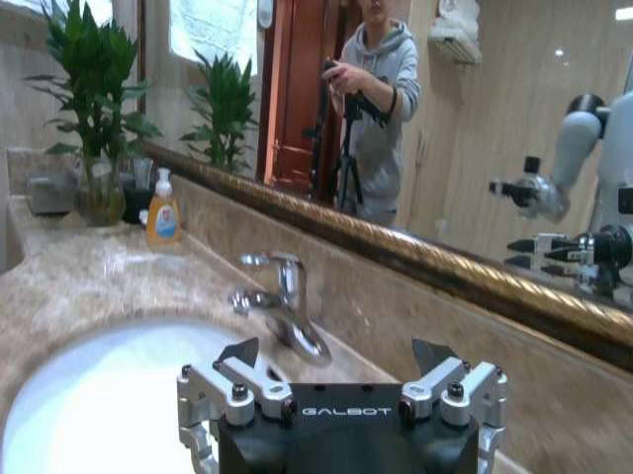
Checking the point at [313, 46] against the point at [224, 92], the farther from the camera turns out to be the point at [313, 46].
Checking the point at [360, 297] against the point at [90, 118], the farther from the camera turns out to be the point at [90, 118].
Checking the point at [419, 139] against the point at [70, 442], the farther from the camera turns out to be the point at [419, 139].
Along the camera's viewing axis, the point at [200, 245] is 90 centimeters out.
The actual distance between the point at [200, 245] and the point at [70, 442] is close to 56 centimeters.
